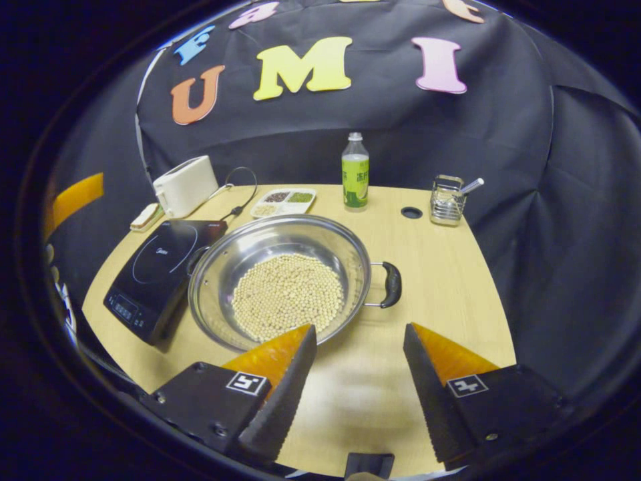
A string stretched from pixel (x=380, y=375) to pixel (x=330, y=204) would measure 47.9 cm.
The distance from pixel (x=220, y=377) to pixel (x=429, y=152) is 79.8 cm.
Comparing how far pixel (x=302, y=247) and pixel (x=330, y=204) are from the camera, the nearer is pixel (x=302, y=247).
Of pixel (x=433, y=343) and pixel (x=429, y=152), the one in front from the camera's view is pixel (x=433, y=343).
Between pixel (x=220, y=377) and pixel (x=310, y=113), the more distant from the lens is pixel (x=310, y=113).
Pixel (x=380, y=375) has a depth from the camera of 21.3 cm.
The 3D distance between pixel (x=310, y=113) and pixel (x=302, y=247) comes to 56.8 cm.
